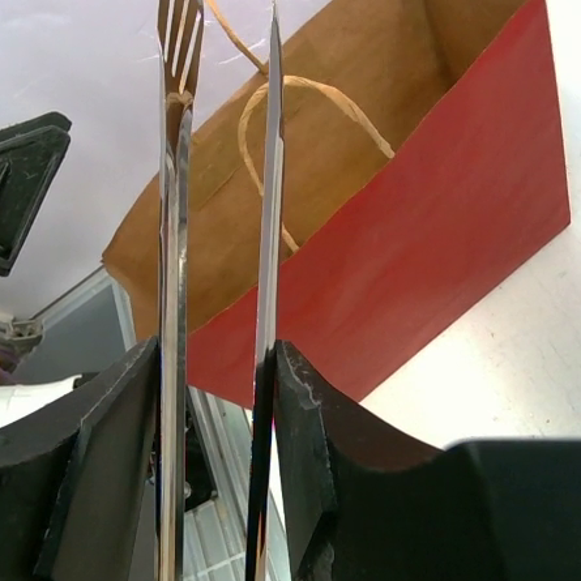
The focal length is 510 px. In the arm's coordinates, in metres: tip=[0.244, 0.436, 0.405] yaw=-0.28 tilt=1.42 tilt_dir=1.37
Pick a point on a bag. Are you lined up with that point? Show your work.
Bag: at (441, 55)
Going straight down, the gripper lands at: (456, 503)
Error right in the picture ≈ 0.084 m (measured parallel to the ground, though from here the point appears left of the landing spot)
Error up in the picture ≈ 0.315 m
Picture right, in the arm's axes = (cos(yaw), sin(yaw)) = (cos(-0.28), sin(-0.28)) = (0.961, -0.276)
Picture up, in the arm's axes = (-sin(yaw), cos(yaw)) = (0.276, 0.961)
Move = error right × picture right + error up × picture up = 0.084 × (0.961, -0.276) + 0.315 × (0.276, 0.961) = (0.168, 0.280) m
Goal = tip + move = (0.244, 0.436) + (0.168, 0.280) = (0.412, 0.716) m
Distance to move = √(0.168² + 0.280²) = 0.327 m
Lined up (within 0.02 m)? 0.327 ≥ 0.02, so no
